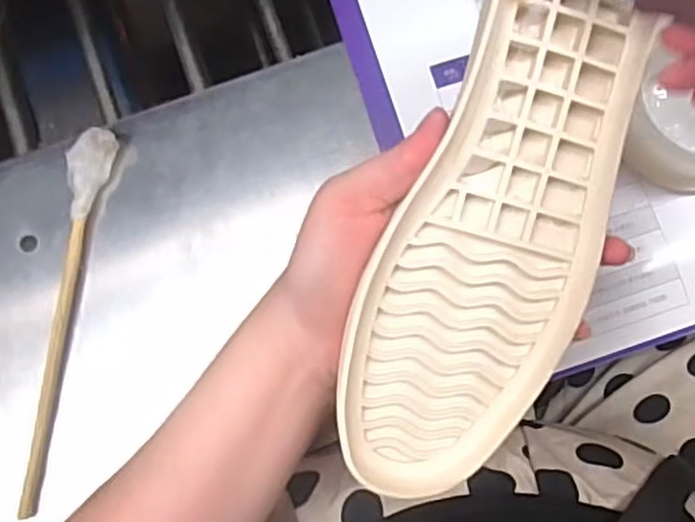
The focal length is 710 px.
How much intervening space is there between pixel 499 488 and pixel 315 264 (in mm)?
155

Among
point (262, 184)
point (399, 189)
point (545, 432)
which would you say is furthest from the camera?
point (262, 184)

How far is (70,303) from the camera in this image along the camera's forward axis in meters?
0.462

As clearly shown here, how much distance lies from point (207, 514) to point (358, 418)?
0.076 meters

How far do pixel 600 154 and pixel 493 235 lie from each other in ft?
0.196

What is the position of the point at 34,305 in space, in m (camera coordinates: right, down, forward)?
(-0.186, 0.026, 0.471)

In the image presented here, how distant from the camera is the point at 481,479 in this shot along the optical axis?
36.7 cm

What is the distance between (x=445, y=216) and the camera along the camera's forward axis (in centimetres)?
30.7

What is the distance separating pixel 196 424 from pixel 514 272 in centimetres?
15.6

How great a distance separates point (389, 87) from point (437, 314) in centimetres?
19.8

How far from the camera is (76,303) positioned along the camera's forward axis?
1.526 ft

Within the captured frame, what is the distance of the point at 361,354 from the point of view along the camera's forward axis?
0.313m

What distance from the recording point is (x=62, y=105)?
0.680 m

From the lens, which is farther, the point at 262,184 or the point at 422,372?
the point at 262,184

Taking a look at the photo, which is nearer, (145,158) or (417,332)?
(417,332)

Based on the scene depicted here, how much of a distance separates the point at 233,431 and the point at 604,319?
231 mm

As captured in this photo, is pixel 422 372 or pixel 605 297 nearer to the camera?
pixel 422 372

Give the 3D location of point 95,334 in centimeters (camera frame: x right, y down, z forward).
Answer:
(-14.9, 4.3, 46.5)

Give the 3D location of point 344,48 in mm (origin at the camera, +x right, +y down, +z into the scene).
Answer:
(0, -140, 465)

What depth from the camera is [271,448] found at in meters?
0.332

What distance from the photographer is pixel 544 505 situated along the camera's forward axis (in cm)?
34.8

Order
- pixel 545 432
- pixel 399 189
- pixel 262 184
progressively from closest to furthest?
1. pixel 399 189
2. pixel 545 432
3. pixel 262 184

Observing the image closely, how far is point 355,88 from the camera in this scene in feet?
1.512
